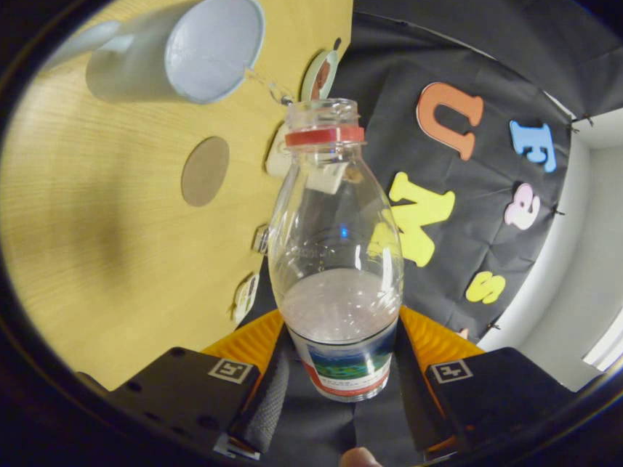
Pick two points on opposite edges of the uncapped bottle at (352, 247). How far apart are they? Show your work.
Actual span: about 5.7 cm
Opposite edges: (267, 264), (399, 238)
Span in the image = sqrt((399 - 267)^2 + (264 - 238)^2) = 135 px
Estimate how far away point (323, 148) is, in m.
0.09
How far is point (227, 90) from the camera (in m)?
0.14
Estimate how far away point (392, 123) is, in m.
0.81
